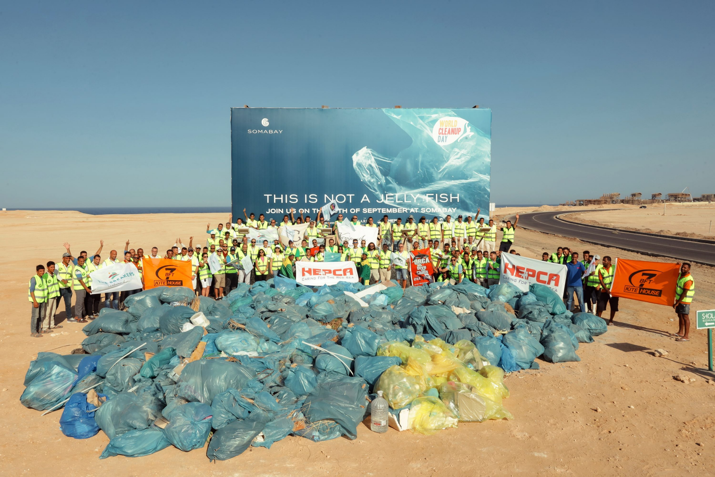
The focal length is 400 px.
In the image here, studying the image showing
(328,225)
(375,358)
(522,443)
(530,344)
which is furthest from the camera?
(328,225)

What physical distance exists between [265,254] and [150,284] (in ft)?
9.49

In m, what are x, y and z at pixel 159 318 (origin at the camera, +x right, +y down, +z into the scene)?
(-3.62, 1.47, 7.41)

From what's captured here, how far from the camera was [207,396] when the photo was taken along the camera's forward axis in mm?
5199

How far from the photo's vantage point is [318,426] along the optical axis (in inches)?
193

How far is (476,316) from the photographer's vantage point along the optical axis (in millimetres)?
8023

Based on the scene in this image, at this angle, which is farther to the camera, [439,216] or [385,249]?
[439,216]

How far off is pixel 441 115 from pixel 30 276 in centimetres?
1589

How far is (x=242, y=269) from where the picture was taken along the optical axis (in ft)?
35.3

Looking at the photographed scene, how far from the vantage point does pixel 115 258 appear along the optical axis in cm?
955

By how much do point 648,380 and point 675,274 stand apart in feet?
10.6

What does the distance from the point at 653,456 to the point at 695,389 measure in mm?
2319

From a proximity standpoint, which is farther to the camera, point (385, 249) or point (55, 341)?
point (385, 249)

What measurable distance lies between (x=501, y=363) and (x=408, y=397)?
2330mm

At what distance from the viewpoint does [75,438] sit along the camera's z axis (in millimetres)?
4934

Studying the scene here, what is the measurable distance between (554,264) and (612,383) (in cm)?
358

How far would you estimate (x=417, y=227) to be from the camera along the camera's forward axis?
1430cm

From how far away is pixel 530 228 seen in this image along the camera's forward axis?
3691 centimetres

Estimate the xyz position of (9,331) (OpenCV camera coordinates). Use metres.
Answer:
(-7.54, 2.01, 8.75)

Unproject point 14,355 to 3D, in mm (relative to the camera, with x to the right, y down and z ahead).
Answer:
(-6317, 2151, 7453)

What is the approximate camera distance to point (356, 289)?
10.1 m

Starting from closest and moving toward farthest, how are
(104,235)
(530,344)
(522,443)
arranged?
(522,443)
(530,344)
(104,235)

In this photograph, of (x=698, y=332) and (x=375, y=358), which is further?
(x=698, y=332)
